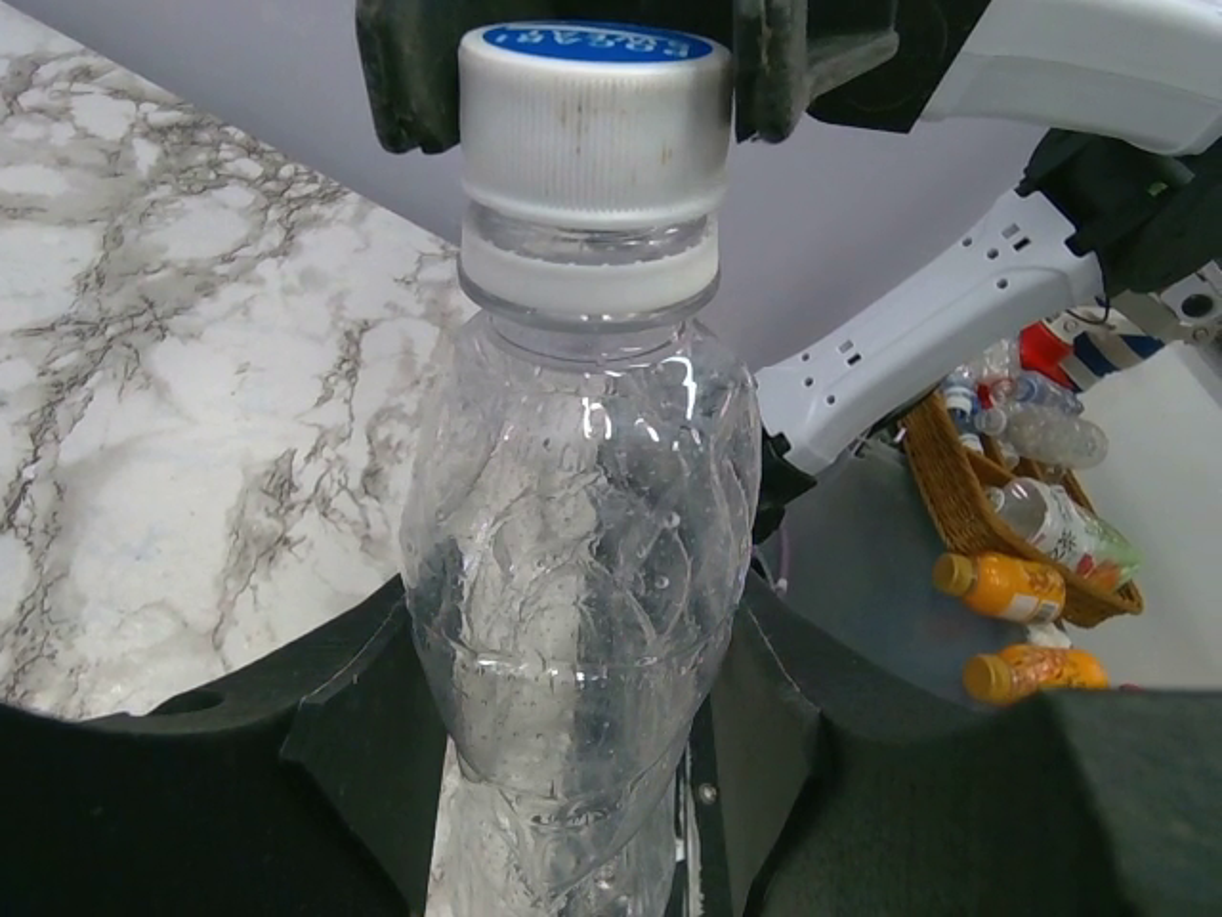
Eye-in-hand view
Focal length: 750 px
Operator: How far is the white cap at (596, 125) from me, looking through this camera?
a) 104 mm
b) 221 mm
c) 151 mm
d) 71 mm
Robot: d
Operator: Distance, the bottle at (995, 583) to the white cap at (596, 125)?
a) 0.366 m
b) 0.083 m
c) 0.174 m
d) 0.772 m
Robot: d
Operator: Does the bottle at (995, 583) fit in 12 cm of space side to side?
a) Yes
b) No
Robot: a
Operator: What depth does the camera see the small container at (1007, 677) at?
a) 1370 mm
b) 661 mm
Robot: b
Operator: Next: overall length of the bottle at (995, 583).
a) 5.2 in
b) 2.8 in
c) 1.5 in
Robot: a
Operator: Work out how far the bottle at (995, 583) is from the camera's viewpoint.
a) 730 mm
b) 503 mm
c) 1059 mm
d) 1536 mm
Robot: a
